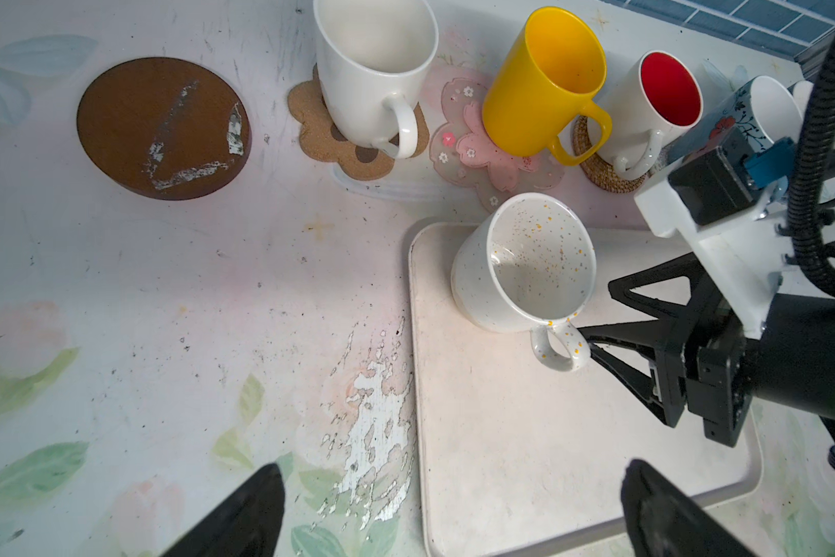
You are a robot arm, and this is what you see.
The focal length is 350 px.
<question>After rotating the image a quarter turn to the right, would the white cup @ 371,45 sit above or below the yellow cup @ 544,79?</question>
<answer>above</answer>
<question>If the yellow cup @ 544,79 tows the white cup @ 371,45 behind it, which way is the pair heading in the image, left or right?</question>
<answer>right</answer>
